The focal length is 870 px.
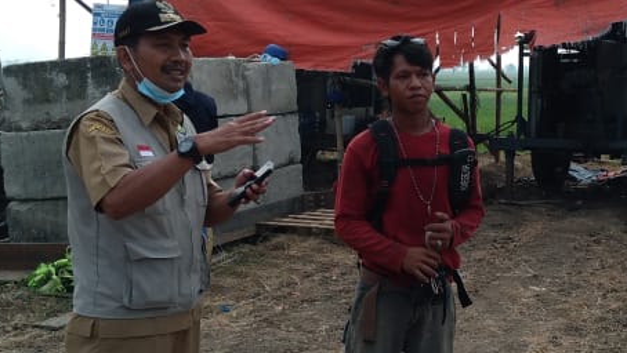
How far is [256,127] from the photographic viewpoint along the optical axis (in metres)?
2.39

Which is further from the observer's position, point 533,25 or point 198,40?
point 198,40

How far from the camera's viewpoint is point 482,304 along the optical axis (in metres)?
6.03

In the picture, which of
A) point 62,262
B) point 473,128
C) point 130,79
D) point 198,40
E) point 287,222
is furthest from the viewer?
point 473,128

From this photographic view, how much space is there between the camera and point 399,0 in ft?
29.3

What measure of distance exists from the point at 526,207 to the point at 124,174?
7.68m

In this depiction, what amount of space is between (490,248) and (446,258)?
4.87m

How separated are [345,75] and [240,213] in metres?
3.95

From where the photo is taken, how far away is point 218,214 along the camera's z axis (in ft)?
9.01

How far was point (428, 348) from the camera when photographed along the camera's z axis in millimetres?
2985

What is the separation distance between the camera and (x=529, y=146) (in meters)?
9.54

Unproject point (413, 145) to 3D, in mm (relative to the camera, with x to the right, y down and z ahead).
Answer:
(342, -106, 2929)

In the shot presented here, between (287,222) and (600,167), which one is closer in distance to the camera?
(287,222)

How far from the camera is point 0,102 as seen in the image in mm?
11315

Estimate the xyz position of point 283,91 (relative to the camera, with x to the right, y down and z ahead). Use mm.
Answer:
(-290, -882, 9119)

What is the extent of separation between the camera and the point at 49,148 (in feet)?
24.7

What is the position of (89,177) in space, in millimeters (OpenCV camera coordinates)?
(-572, 0, 2361)

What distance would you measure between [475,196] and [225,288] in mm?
4123

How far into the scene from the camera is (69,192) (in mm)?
2554

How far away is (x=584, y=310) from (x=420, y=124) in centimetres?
333

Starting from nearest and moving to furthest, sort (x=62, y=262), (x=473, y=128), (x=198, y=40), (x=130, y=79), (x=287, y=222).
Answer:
(x=130, y=79) < (x=62, y=262) < (x=287, y=222) < (x=198, y=40) < (x=473, y=128)

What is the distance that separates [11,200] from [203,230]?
563cm

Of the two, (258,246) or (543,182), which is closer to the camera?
(258,246)
